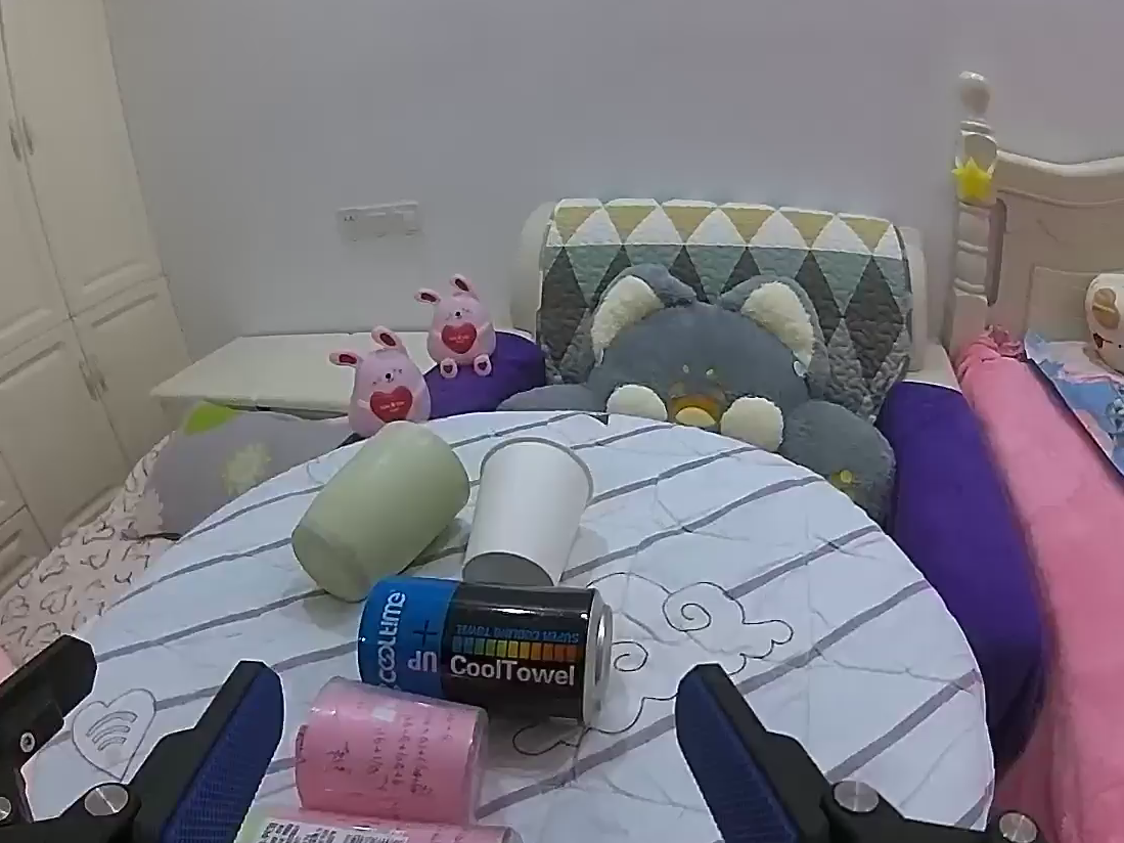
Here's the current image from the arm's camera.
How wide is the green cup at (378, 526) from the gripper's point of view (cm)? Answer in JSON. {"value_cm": 7.2}
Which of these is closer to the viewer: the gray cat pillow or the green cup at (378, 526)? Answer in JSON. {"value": "green cup"}
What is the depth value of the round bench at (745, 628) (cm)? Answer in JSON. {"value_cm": 31.4}
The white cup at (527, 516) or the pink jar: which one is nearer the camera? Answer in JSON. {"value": "pink jar"}
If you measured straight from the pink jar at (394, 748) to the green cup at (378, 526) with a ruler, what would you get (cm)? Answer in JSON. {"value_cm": 16.2}
